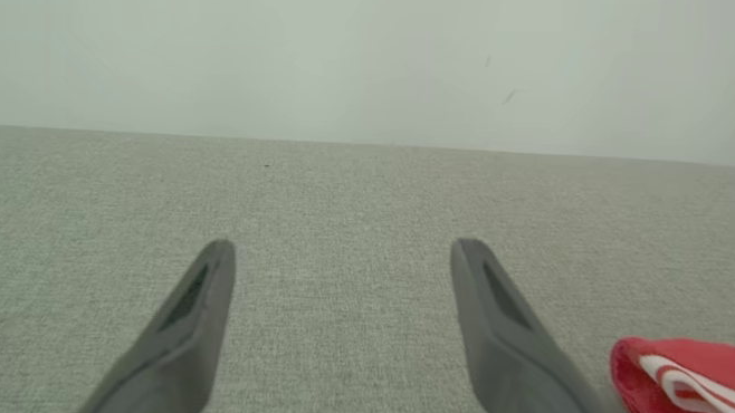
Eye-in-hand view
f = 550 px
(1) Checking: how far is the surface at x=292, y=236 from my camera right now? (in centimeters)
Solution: 26.6 centimeters
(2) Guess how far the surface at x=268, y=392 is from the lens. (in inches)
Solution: 7.3 inches
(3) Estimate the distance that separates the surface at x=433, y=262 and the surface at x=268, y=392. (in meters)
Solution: 0.106 meters
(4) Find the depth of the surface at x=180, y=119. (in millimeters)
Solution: 518 millimeters
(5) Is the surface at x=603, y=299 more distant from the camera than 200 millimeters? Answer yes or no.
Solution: Yes
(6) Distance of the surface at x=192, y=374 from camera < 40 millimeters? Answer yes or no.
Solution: No
